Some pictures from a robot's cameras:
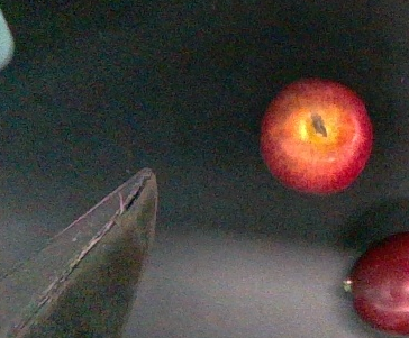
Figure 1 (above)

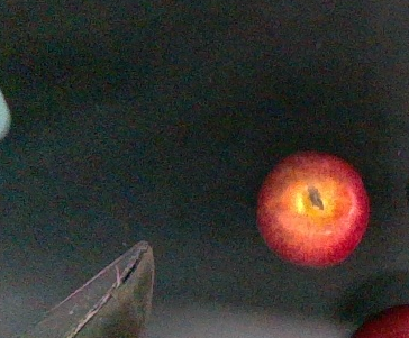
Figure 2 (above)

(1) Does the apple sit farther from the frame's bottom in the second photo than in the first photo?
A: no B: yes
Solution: A: no
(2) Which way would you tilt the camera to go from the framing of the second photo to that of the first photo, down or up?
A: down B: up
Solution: A: down
